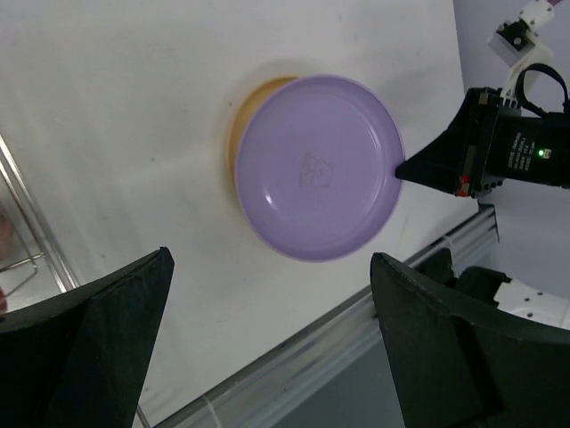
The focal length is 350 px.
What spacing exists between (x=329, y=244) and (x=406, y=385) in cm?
29.7

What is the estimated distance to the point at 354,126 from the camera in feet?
1.29

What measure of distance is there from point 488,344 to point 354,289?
0.50m

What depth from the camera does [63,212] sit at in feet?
1.08

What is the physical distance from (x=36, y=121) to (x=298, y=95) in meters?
0.25

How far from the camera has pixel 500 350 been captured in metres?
0.06

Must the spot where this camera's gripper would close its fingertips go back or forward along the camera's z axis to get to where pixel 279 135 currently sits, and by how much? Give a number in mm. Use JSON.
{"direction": "forward", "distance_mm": 225}

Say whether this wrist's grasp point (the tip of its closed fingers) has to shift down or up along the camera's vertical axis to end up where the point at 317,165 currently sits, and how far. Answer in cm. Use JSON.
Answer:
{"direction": "up", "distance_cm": 7.5}

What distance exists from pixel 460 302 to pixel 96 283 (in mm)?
104

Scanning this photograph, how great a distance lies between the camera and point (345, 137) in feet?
1.29

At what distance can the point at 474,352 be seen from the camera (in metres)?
0.07

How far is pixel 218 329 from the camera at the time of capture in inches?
16.85

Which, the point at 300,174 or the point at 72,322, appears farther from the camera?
the point at 300,174

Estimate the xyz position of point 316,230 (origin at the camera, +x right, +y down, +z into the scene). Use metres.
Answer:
(0.038, 0.016, 0.400)

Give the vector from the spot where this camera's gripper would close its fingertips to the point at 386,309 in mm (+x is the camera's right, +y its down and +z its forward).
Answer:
(44, 16, -22)

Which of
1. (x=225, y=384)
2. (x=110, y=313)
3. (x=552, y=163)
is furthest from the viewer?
(x=225, y=384)

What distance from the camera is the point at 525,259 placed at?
74.8 cm

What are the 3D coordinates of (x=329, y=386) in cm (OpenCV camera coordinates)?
(7.1, 26.3, 53.5)

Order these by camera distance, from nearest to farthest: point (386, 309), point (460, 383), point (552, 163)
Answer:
point (460, 383), point (386, 309), point (552, 163)

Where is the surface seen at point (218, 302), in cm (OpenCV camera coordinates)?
(-7.9, 10.5, 42.5)

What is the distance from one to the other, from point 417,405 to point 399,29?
0.61 m

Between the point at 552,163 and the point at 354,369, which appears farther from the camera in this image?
the point at 354,369

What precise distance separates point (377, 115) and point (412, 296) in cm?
33.0

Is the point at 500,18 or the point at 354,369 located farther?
the point at 500,18

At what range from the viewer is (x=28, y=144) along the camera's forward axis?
1.021ft

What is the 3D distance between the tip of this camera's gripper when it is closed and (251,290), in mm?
312

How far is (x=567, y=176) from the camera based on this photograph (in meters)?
0.28
